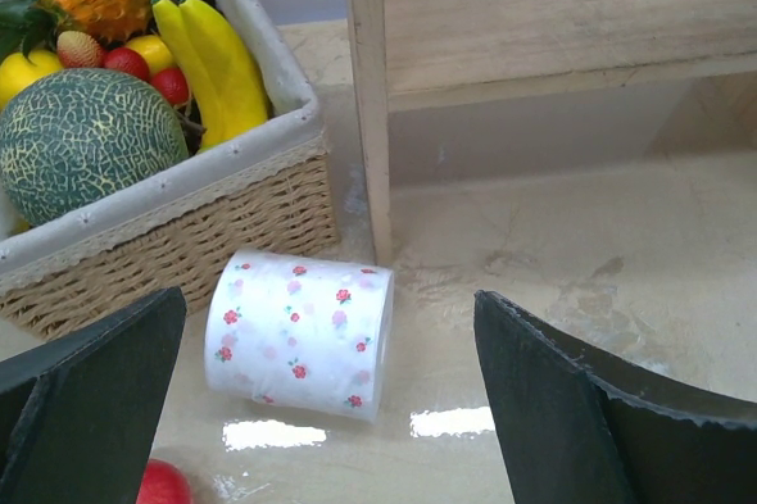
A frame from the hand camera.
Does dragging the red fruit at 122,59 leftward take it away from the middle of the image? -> Yes.
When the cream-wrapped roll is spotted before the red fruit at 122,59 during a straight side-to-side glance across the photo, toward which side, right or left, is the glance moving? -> Left.
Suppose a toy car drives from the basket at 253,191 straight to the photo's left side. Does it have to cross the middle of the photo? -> No.
